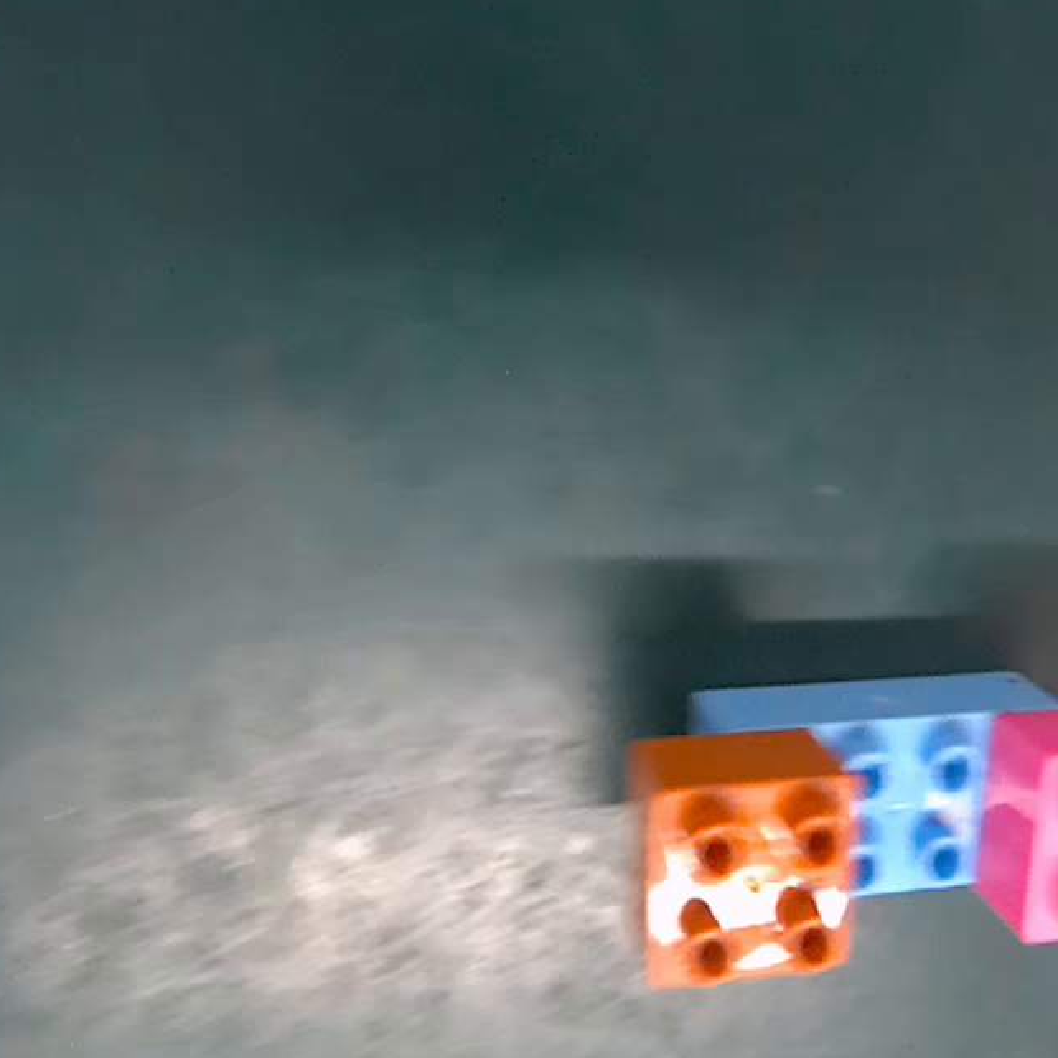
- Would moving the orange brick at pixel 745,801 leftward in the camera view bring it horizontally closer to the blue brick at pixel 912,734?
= no
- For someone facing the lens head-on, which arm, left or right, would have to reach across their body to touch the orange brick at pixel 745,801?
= right
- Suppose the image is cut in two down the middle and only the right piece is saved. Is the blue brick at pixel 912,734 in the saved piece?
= yes
